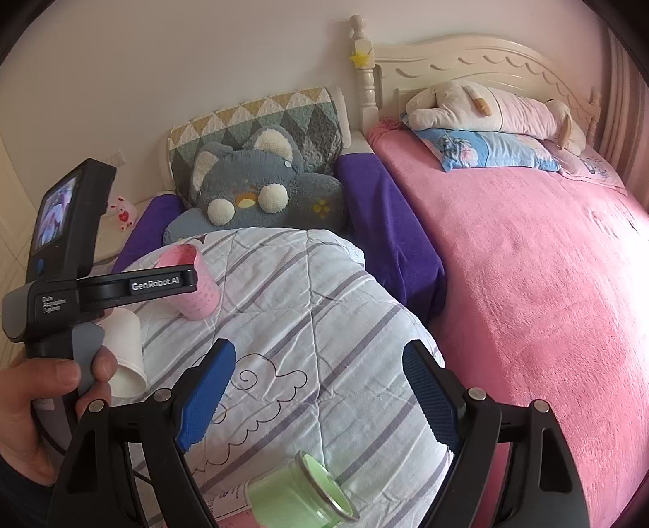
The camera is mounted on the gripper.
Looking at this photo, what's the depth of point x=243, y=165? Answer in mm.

754 millimetres

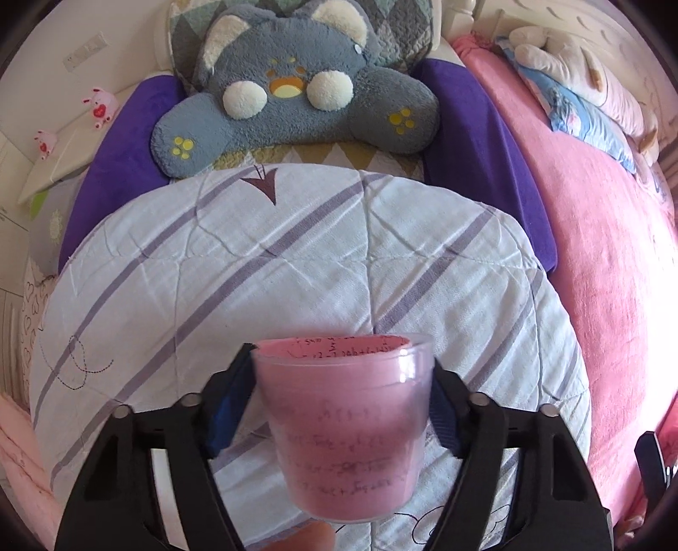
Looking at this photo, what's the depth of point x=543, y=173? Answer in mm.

359 millimetres

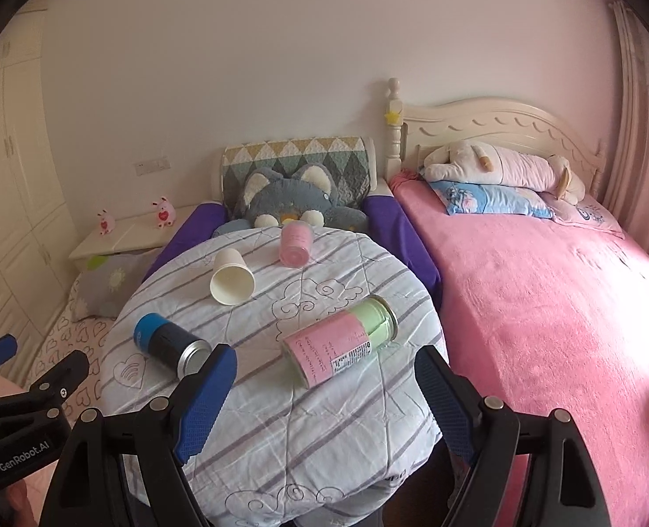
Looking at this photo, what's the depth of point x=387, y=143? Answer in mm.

1242 millimetres

